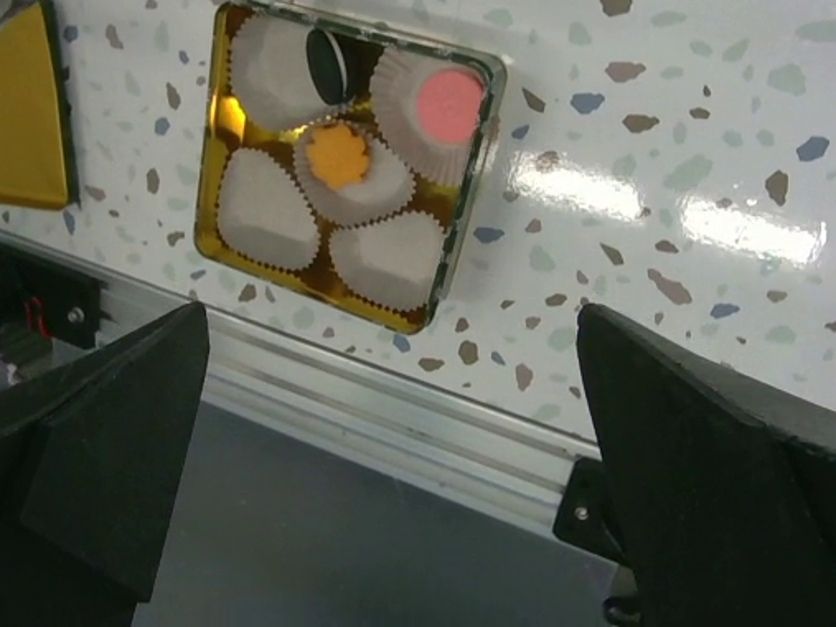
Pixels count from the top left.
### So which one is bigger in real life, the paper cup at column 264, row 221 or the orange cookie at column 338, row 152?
paper cup

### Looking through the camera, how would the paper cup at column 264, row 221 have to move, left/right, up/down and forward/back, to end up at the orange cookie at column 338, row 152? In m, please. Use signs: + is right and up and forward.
0.056, 0.043, -0.041

